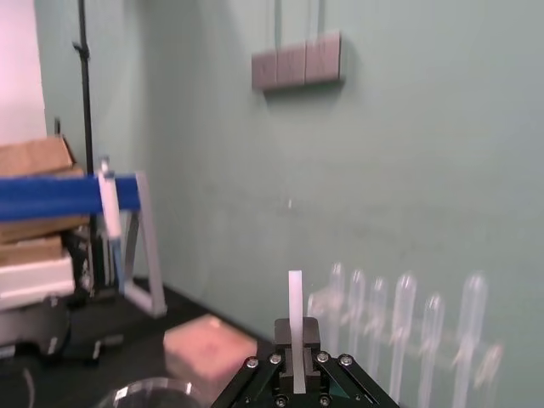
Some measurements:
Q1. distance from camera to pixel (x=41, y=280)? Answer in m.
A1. 1.482 m.

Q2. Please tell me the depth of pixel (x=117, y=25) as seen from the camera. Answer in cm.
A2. 137.6 cm.

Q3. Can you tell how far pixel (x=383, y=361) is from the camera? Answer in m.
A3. 0.707 m.

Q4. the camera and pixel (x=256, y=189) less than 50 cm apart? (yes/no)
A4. No.

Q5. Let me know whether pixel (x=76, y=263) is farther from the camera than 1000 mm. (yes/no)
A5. Yes.

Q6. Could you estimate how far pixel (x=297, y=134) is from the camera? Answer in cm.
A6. 82.6 cm.

